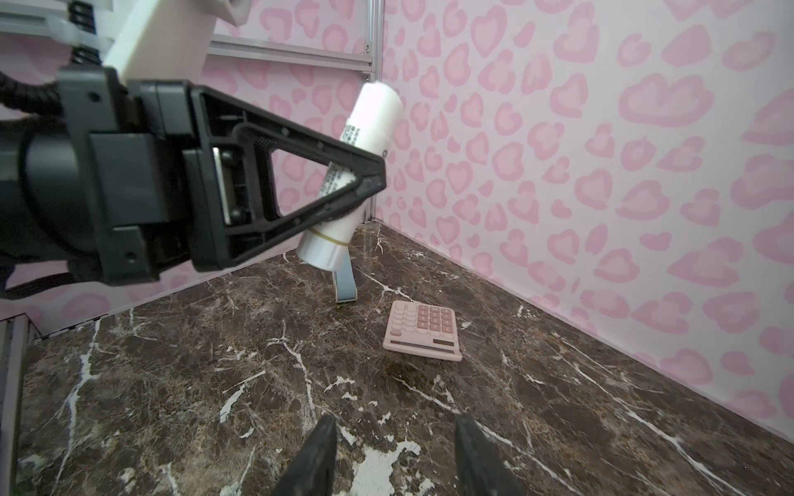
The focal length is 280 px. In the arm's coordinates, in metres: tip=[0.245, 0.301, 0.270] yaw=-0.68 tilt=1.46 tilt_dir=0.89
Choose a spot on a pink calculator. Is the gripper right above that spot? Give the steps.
Pink calculator: pixel (423, 331)
Where the gripper would land: below the picture
Gap right in the picture ~ 0.066 m
Gap up in the picture ~ 0.265 m
Picture right, in the arm's axes = (cos(yaw), sin(yaw)) = (cos(-0.68), sin(-0.68)) = (0.778, -0.629)
Picture up, in the arm's axes = (-sin(yaw), cos(yaw)) = (0.629, 0.778)
Move = gap right * picture right + gap up * picture up = 0.066 * (0.778, -0.629) + 0.265 * (0.629, 0.778) = (0.218, 0.165) m
Goal = tip + move = (0.245, 0.301) + (0.218, 0.165) = (0.463, 0.466) m
Distance to move = sqrt(0.218**2 + 0.165**2) = 0.273 m
Lined up (within 0.02 m)? 0.273 >= 0.02, so no
